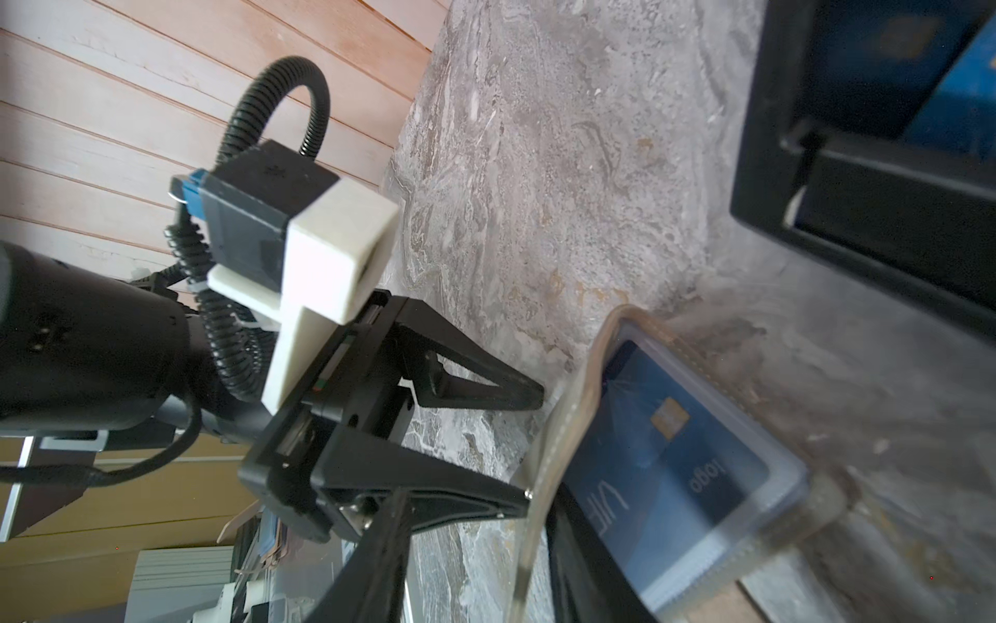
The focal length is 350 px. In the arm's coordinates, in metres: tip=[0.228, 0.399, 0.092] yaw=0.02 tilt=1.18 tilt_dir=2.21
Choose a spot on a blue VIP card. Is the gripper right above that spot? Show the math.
Blue VIP card: pixel (679, 476)
Spot straight below the gripper: (608, 491)
Gap right in the picture ≈ 0.027 m
Gap up in the picture ≈ 0.005 m
Picture right, in the arm's axes = (cos(yaw), sin(yaw)) = (cos(0.02), sin(0.02)) = (1.000, 0.020)
Picture up, in the arm's axes = (-sin(yaw), cos(yaw)) = (-0.020, 1.000)
Move = gap right × picture right + gap up × picture up = 0.027 × (1.000, 0.020) + 0.005 × (-0.020, 1.000) = (0.027, 0.006) m
Goal = tip + move = (0.228, 0.399) + (0.027, 0.006) = (0.255, 0.405) m
Distance to move = √(0.027² + 0.006²) = 0.028 m
Lined up (within 0.02 m)? 0.028 ≥ 0.02, so no
